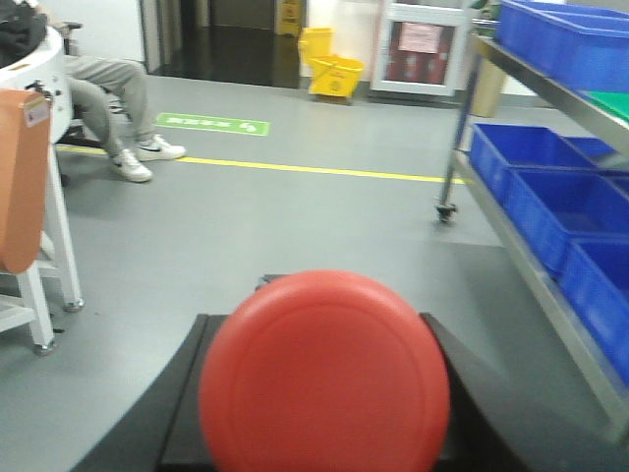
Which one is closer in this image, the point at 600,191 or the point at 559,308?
the point at 559,308

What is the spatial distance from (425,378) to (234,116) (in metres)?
3.608

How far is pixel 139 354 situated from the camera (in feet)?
5.002

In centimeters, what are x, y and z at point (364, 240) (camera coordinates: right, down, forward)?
(24.0, 9.4, 222.0)

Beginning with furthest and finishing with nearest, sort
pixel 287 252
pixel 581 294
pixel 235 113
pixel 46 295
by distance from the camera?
pixel 235 113, pixel 287 252, pixel 46 295, pixel 581 294

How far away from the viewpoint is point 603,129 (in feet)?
3.691

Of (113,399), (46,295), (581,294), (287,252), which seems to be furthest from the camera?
(287,252)

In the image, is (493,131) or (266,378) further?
(493,131)

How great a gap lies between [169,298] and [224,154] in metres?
1.348

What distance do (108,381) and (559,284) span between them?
4.330ft

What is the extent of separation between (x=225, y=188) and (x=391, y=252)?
3.133ft

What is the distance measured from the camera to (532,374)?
1.587m

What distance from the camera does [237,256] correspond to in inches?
79.87

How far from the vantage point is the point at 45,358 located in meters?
1.485

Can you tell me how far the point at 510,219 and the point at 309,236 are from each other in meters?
0.877

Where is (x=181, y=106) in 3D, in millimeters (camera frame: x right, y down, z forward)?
(-969, -843, 3622)

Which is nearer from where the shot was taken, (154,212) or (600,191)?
(600,191)

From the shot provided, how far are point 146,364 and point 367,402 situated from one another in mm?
1561

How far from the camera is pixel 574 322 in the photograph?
1231 millimetres

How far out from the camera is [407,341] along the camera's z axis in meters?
0.080

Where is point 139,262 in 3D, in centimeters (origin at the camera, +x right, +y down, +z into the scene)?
(-68.7, 16.8, 194.1)

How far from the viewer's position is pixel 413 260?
6.932ft

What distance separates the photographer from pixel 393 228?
92.16 inches
